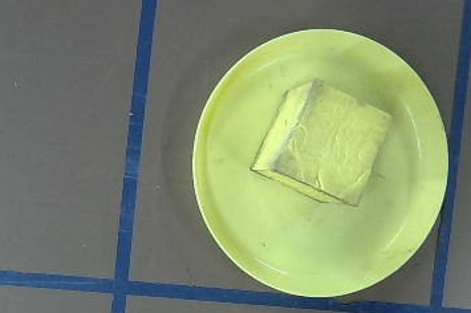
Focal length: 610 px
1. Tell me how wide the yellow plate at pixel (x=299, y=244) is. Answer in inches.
7.3 in.
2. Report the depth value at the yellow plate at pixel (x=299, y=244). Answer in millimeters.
437 mm.
